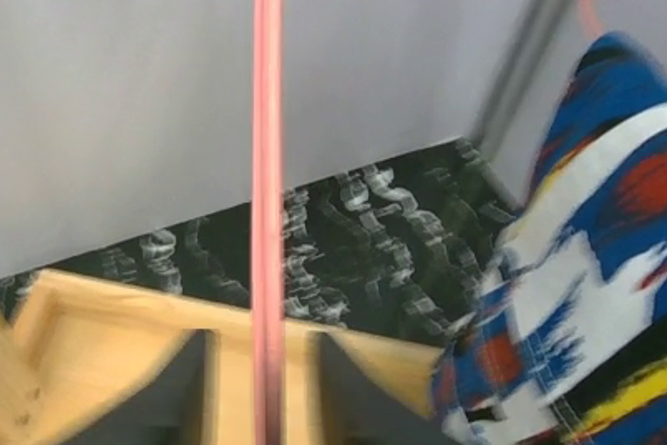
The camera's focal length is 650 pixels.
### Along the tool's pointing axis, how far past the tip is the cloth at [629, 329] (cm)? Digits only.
6.8

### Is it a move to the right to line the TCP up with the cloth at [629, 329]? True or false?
True.

